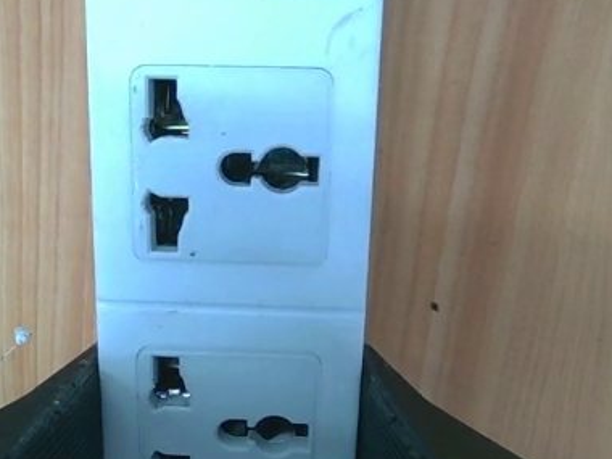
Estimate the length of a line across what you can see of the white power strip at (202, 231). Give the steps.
True size ≈ 4.8 cm
Edge pixels: (95, 231), (369, 231)
Size in the image = 369 - 95 = 274 px
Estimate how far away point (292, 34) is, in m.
0.112
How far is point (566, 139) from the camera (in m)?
0.143
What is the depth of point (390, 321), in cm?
15.8
